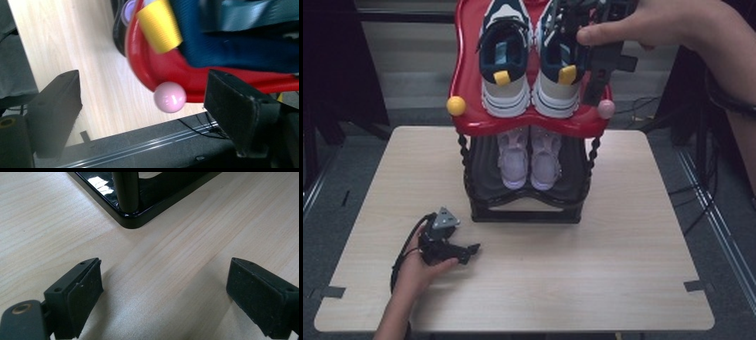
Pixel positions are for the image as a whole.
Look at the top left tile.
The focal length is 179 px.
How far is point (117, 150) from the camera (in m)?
1.375
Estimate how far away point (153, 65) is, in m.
0.196
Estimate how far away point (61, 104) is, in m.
0.075
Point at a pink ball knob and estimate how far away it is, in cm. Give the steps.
Position in the image: (168, 96)
Endpoints: (154, 97), (186, 97)
Apparent span = 186 - 154 = 32 px
True span: about 3.0 cm
Depth = focal length * true span / apparent span = 179 * 3.0 / 32 = 16.8 cm
